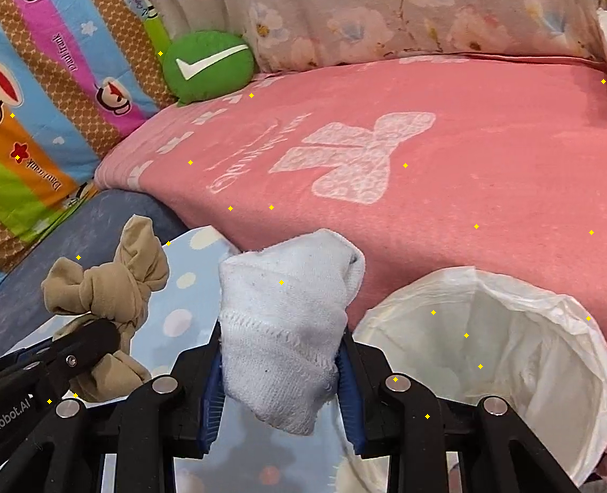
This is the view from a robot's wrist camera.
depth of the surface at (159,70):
42 inches
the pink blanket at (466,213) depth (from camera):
13 inches
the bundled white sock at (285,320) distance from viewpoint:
4 inches
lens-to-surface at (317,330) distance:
4 inches
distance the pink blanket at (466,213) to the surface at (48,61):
45 inches
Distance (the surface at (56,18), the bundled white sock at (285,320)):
48 inches
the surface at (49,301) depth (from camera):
5 inches
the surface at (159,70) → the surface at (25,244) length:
32 inches
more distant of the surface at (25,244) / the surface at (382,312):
the surface at (25,244)
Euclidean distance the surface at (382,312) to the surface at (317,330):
9 inches
